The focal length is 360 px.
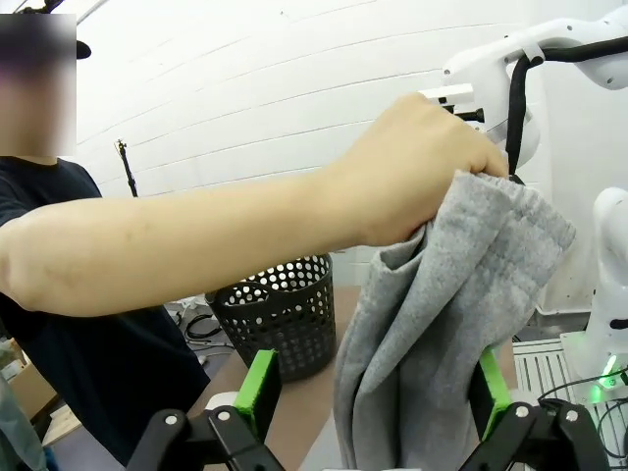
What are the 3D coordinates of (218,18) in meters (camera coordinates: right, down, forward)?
(-0.526, -1.227, 1.644)

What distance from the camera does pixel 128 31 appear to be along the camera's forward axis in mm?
1815

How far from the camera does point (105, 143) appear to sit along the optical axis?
88.52 inches

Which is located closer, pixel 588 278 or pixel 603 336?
pixel 603 336

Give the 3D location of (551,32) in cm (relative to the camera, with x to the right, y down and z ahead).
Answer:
(31.5, -27.4, 33.3)

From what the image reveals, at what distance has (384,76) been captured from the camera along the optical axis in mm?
1536

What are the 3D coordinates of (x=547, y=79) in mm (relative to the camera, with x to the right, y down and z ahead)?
(1066, -732, 1251)

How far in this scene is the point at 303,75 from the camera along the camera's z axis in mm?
1650

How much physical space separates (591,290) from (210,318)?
254.5cm

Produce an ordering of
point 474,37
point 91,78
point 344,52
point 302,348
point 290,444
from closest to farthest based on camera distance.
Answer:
point 290,444, point 302,348, point 474,37, point 344,52, point 91,78

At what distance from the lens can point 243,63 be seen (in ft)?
5.635

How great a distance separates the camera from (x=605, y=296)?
0.505m

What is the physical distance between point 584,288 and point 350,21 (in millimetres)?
1885

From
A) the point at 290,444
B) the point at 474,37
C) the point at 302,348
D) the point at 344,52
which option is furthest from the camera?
the point at 344,52

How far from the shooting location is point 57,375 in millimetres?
444

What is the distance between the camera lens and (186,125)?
6.439ft

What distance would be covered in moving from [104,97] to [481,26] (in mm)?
2410

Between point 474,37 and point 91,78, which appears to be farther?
point 91,78

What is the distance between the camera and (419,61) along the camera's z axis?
1.461m

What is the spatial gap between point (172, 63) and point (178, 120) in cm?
36.1

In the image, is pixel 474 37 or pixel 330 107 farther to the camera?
pixel 330 107

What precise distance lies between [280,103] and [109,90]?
1347mm

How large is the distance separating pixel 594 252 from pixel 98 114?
3.312 meters
